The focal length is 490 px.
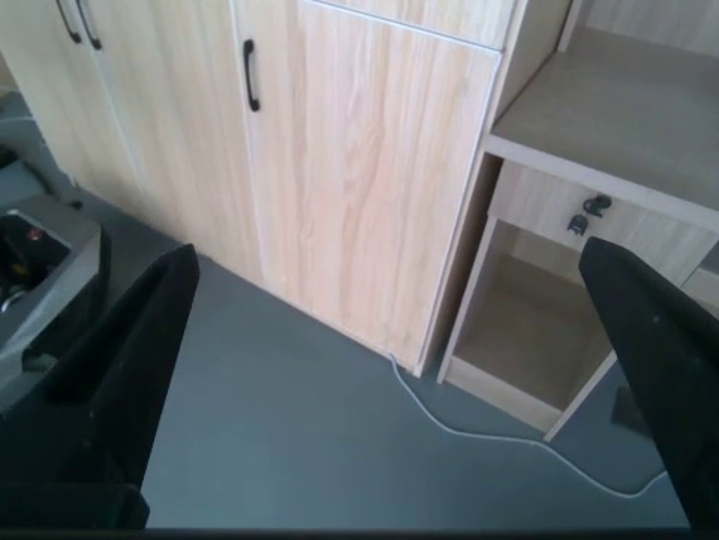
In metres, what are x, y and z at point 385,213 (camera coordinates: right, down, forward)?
(0.042, -0.092, 0.813)

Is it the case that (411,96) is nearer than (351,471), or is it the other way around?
(411,96)

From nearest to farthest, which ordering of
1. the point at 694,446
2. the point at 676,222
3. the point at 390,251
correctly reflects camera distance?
1. the point at 694,446
2. the point at 676,222
3. the point at 390,251

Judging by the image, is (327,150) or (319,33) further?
(327,150)

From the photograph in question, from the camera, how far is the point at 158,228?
4.034 feet

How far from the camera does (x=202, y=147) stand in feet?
3.066

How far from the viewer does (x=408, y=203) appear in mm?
775

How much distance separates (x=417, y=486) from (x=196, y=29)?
35.44 inches

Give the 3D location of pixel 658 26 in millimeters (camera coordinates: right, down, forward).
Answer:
(488, -398, 825)

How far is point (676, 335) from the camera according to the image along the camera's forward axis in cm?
9.5

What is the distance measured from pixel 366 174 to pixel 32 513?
0.743 meters

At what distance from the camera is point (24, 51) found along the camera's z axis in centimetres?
102.7

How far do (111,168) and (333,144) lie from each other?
671 millimetres

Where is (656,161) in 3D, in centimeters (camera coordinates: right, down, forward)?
(37.3, -13.6, 63.1)

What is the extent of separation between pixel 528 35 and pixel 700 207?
0.284 metres

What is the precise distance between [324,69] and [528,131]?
0.964ft

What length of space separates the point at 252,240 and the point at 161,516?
0.557 m

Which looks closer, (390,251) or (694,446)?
(694,446)

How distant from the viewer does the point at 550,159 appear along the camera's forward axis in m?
0.629

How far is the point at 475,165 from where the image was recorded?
2.239 feet

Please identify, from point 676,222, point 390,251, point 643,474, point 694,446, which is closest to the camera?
point 694,446

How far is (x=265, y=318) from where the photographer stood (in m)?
1.149

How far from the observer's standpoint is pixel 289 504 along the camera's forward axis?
2.972ft
